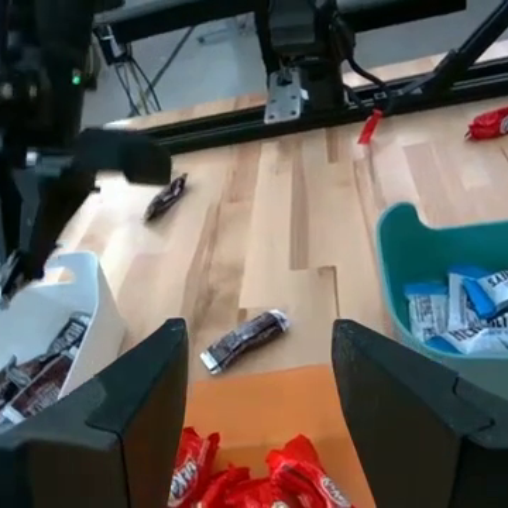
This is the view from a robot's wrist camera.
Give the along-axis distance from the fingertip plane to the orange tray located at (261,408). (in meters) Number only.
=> 0.141
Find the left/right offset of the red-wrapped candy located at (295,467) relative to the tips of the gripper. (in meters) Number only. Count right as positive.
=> 0.033
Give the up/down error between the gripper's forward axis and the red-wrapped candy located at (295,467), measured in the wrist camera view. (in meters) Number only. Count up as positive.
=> -0.150
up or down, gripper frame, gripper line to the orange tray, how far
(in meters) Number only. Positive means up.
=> -0.131
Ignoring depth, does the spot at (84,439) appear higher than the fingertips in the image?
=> no
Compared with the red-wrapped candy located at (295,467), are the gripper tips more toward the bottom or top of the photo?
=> top
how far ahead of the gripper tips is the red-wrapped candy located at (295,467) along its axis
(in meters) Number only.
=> 0.111
